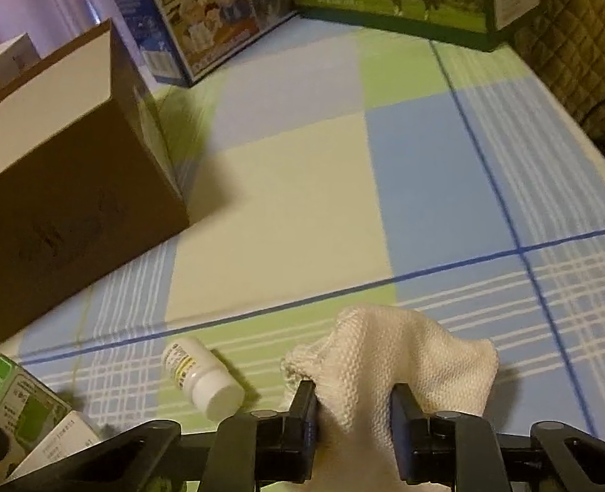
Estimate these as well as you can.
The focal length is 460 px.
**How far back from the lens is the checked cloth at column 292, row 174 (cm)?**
Somewhere near 34.9 centimeters.

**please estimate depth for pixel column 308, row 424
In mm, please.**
103 millimeters or so.

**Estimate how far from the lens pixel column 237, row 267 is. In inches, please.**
12.0 inches from the camera.

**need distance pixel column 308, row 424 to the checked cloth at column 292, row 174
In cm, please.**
roughly 26.4 centimeters

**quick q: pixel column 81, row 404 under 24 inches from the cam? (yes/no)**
Yes.

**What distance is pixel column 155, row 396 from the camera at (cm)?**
Pixel column 155, row 396 sits about 25.9 centimeters away.

